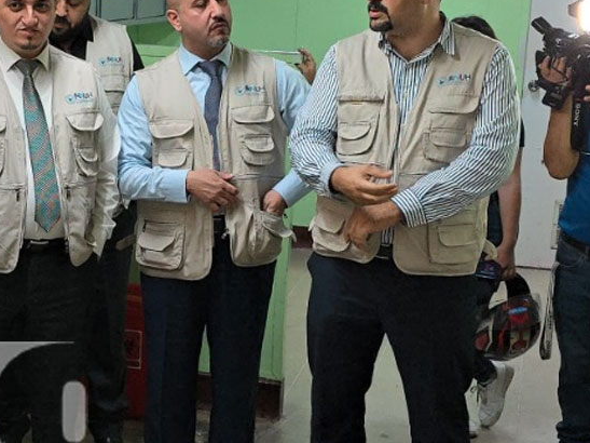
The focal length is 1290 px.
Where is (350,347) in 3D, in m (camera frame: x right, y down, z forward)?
(0.15, 0.34, 3.55)

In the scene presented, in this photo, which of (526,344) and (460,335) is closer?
(460,335)

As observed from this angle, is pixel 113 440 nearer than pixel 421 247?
No

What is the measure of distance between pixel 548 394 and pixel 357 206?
2428mm

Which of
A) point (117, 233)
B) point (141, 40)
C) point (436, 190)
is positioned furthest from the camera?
point (141, 40)

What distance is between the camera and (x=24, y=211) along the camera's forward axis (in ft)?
11.2

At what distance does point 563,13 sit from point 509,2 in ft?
0.99

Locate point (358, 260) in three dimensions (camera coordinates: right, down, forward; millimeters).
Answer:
(163, 104, 3441)

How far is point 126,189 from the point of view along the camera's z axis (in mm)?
3629

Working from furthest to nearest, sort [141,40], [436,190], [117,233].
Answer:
[141,40] > [117,233] > [436,190]

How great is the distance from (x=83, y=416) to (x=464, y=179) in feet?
5.10

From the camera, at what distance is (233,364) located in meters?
3.77

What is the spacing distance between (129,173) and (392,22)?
0.83m

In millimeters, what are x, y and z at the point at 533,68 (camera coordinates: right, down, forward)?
(1371, -886, 7932)

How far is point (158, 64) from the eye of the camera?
3.71m

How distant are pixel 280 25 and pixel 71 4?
13.5 ft

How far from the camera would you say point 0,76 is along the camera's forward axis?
135 inches

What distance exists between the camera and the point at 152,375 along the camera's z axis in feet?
12.5

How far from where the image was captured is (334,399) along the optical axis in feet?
11.8

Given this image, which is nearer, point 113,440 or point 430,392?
point 430,392

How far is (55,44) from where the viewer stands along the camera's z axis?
161 inches

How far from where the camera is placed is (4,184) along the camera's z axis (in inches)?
134

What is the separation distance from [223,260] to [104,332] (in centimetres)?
74
